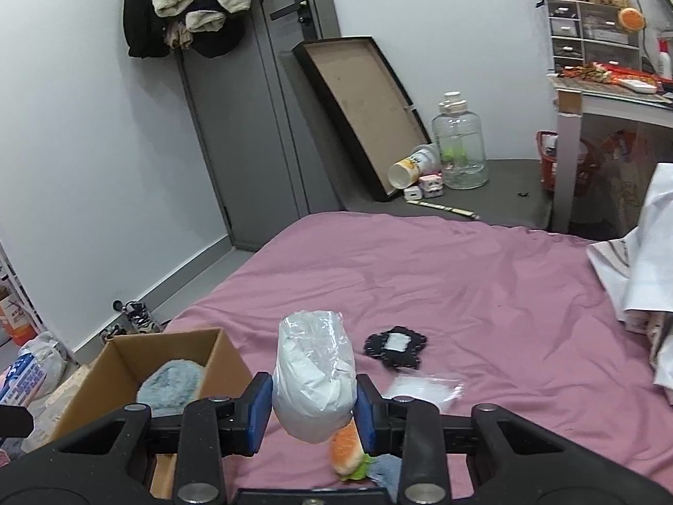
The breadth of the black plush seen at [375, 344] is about 0.060 m.
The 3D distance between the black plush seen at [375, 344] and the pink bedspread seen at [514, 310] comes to 0.174 m.
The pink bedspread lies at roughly 0.418 m from the camera.
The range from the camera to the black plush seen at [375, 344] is 0.421 m.
